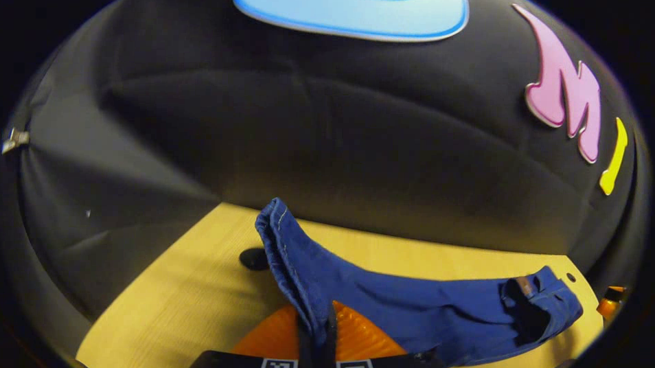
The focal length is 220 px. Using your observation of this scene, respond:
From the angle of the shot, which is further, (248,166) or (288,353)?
(248,166)

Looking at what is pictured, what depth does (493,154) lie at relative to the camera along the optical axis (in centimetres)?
24.9

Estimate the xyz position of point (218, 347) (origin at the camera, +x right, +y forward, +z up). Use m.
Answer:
(-0.109, 0.139, -0.182)

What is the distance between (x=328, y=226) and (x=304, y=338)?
0.301 meters

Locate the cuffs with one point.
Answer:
(287,255)

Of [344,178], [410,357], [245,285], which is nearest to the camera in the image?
[410,357]

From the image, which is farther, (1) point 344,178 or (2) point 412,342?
(1) point 344,178

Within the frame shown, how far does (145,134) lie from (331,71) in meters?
0.322

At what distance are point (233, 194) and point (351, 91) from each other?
27.4 centimetres

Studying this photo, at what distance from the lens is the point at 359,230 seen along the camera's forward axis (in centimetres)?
39.3

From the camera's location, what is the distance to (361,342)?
7.9 cm

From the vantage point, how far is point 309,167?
31.0 centimetres

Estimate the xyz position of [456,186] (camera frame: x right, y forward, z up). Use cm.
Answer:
(19.8, 29.7, 0.0)

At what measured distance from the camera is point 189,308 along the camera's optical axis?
0.173 meters

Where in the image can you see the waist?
(541, 299)

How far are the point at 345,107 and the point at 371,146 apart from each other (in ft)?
0.221

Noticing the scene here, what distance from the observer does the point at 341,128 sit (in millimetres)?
263

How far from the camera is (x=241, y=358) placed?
2.20 inches

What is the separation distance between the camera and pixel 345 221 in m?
0.383
